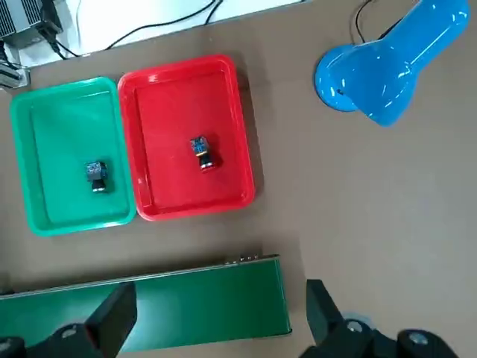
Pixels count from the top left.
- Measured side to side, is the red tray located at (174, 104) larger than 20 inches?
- No.
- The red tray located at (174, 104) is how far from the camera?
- 25.6 inches.
